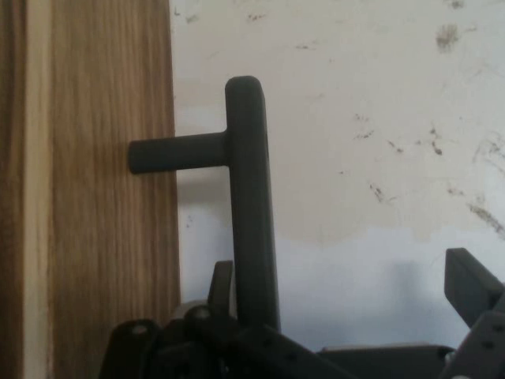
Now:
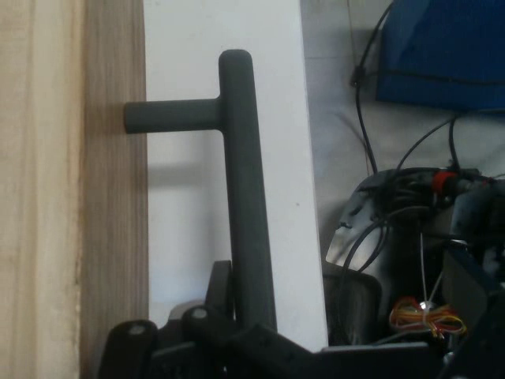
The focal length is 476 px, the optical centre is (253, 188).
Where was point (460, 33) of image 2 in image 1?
out of view
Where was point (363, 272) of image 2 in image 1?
out of view
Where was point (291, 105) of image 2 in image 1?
out of view
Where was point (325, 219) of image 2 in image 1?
out of view
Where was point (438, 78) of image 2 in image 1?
out of view
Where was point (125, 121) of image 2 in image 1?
moved
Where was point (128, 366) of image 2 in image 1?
on the gripper
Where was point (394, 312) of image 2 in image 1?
out of view
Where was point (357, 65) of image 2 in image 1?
out of view
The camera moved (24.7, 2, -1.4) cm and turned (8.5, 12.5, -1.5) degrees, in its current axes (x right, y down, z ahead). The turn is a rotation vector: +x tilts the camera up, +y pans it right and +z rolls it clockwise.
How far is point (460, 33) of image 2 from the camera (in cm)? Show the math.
Match in image 1: out of view, so can't triangulate
Depth ≈ 64.4 cm
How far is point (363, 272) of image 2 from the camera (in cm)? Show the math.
Match in image 1: out of view, so can't triangulate
Depth ≈ 62.3 cm
